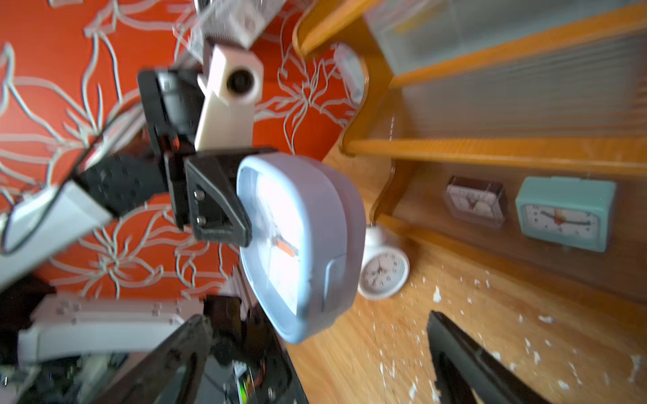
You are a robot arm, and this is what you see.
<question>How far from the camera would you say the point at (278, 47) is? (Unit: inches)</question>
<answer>25.1 inches.</answer>
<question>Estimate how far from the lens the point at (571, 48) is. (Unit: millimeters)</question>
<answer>194 millimeters.</answer>
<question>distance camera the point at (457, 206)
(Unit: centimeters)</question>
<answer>30.2 centimeters.</answer>
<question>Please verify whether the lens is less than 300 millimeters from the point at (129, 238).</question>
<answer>No.</answer>
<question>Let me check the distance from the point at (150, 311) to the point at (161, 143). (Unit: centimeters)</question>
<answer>24.5 centimeters.</answer>
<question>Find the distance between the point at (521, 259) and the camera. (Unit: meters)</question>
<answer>0.262 meters.</answer>
